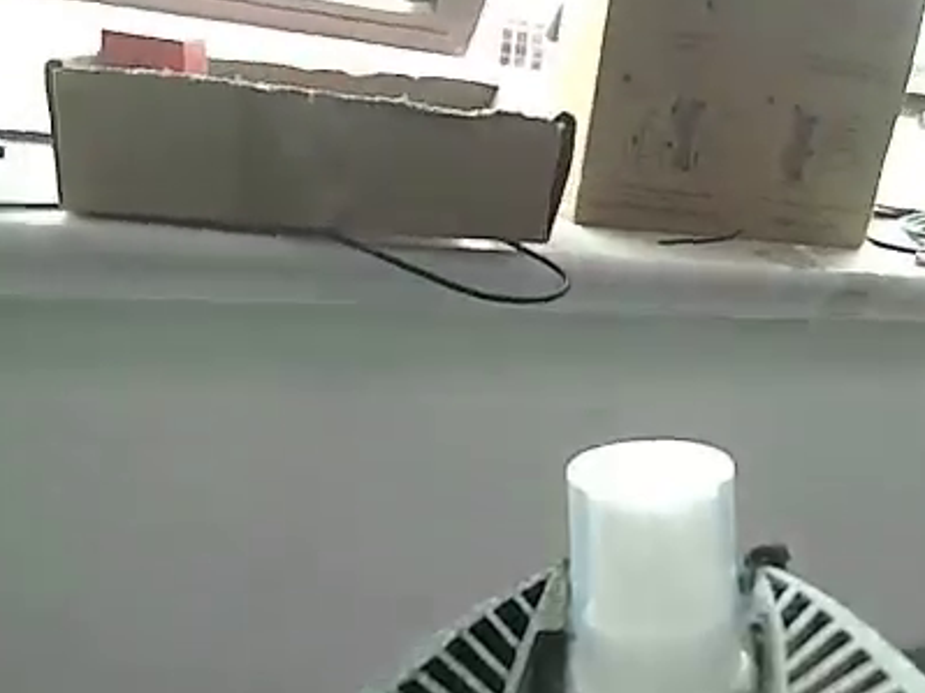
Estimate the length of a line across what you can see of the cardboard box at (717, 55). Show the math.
Real size: about 18.2 cm
Edges: (564, 44), (909, 70)
Size in pixels = sqrt((909 - 564)^2 + (70 - 44)^2) = 346 px
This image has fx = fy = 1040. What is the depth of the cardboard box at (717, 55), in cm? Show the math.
Distance from the camera = focal length * real size / size in pixels = 1040 * 18.2 / 346 = 54.7 cm
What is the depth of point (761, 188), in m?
0.551
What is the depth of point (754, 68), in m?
0.524
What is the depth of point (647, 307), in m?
0.498
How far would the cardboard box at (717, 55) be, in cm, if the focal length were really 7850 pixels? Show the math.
Distance from the camera = focal length * real size / size in pixels = 7850 * 18.2 / 346 = 412.9 cm
